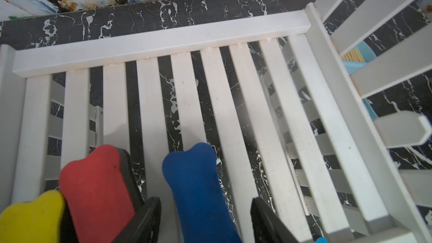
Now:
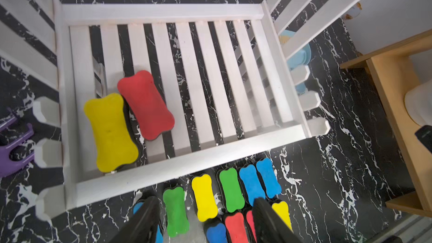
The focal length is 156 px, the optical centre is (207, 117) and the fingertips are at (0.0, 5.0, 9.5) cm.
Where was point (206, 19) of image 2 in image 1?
[217, 44]
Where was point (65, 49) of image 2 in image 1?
[8, 113]
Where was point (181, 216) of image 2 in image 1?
out of view
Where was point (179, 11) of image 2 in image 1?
[176, 38]
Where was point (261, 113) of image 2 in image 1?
[320, 201]
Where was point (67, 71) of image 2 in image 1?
[5, 144]
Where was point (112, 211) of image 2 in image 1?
out of view
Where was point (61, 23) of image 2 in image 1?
[3, 78]
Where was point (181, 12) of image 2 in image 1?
[180, 38]
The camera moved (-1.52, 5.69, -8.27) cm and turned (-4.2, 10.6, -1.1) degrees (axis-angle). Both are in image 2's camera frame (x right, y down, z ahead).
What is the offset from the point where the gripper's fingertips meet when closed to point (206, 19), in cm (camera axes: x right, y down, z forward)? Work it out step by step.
Match in image 1: (217, 44)
Lens distortion: small
With the camera's turn undone = (217, 44) rotated by (4.2, -10.6, 1.1) degrees = (189, 29)
Shift in x = 189 − 206 = -17 px
Pixels from centre = 189 − 207 = -18 px
Depth = (focal length × move right − pixels from centre × move ahead) ÷ shift = (156 × (-1.52) − (-18) × (-8.27)) ÷ (-17) = (-237.12 − 148.86) ÷ (-17) = -385.98 ÷ (-17) = 22.7 cm
Right of the camera ≈ -0.1 cm
Down from the camera ≈ -13.4 cm
Offset = (right, down, depth) − fingertips = (-0.1, -13.4, 22.7) − (0.0, 5.0, 9.5) = (-0.1, -18.4, 13.2) cm
Would the fingertips close on that exact spot? no
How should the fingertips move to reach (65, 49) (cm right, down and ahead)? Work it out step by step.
Match in image 1: (8, 113)
Lens distortion: small
With the camera's turn undone = (8, 113) rotated by (4.2, -10.6, 1.1) degrees = (-94, 93)
Shift in x = -94 − 65 = -159 px
Pixels from centre = -94 − 207 = -301 px
Depth = (focal length × move right − pixels from centre × move ahead) ÷ shift = (156 × (-1.52) − (-301) × (-8.27)) ÷ (-159) = (-237.12 − 2489.27) ÷ (-159) = -2726.39 ÷ (-159) = 17.1 cm
Right of the camera ≈ -15.5 cm
Down from the camera ≈ -7.0 cm
Offset = (right, down, depth) − fingertips = (-15.5, -7.0, 17.1) − (0.0, 5.0, 9.5) = (-15.5, -12.0, 7.6) cm
Would the fingertips close on that exact spot? no
